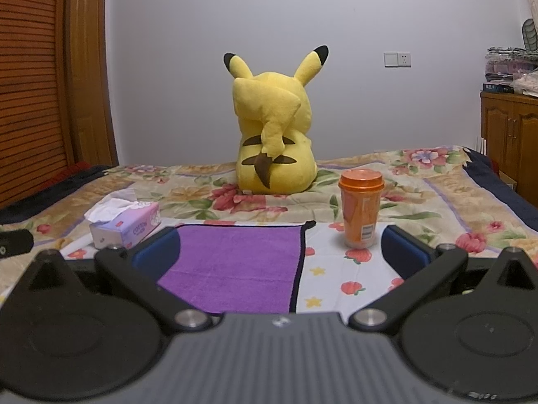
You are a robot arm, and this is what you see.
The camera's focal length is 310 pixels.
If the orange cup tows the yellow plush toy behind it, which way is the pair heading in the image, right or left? Right.
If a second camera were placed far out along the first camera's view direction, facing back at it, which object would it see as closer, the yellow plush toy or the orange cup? The yellow plush toy.
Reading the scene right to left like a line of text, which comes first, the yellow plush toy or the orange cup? The orange cup.
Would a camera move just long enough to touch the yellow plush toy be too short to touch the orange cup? No.
